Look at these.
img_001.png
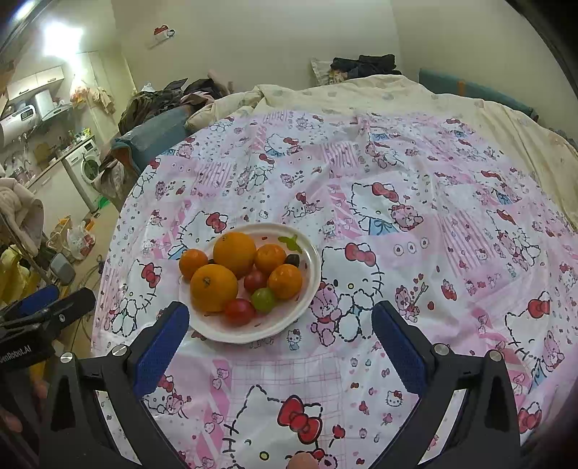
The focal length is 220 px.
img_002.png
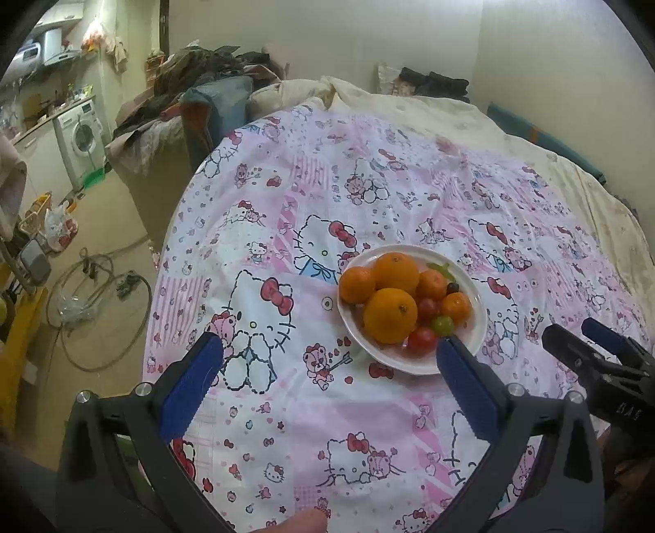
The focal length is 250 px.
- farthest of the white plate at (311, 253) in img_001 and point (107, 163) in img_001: point (107, 163) in img_001
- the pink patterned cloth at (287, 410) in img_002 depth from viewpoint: 20.0 cm
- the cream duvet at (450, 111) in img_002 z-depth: 103.8 cm
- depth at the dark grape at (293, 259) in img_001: 29.4 cm
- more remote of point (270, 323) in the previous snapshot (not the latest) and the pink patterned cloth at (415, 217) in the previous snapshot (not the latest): the pink patterned cloth at (415, 217) in the previous snapshot (not the latest)
